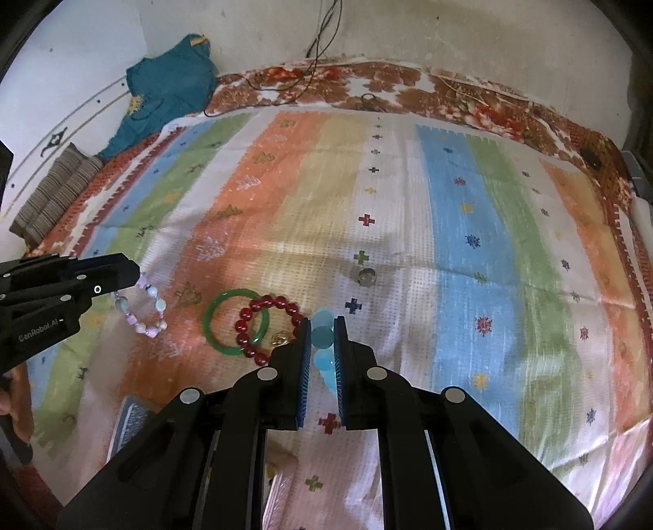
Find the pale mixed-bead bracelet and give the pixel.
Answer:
[143,310]

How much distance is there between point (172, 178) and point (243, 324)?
366 millimetres

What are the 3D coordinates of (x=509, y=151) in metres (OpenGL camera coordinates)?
(0.428, 0.270, -0.423)

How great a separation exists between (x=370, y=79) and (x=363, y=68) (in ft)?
0.240

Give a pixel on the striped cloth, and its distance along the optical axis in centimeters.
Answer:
(449, 204), 32.0 centimeters

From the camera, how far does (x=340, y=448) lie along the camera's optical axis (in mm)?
170

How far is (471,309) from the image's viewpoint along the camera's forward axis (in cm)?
23.2

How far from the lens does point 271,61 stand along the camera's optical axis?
684mm

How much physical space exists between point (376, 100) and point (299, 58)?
0.405 meters

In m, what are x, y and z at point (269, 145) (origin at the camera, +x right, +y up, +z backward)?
(-0.108, 0.230, -0.428)

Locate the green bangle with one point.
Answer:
[216,326]

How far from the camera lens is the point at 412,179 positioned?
0.351m

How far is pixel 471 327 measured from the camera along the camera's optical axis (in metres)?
0.221

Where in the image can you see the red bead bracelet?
[261,314]

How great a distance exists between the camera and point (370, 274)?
10.32 inches

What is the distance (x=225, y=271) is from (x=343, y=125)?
1.259 feet

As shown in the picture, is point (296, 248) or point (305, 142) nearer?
point (296, 248)

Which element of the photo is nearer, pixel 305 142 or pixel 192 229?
pixel 192 229

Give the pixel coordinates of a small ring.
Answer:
(367, 277)

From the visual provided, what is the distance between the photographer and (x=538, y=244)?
10.88 inches

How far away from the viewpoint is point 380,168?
369 millimetres

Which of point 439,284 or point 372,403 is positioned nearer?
point 372,403
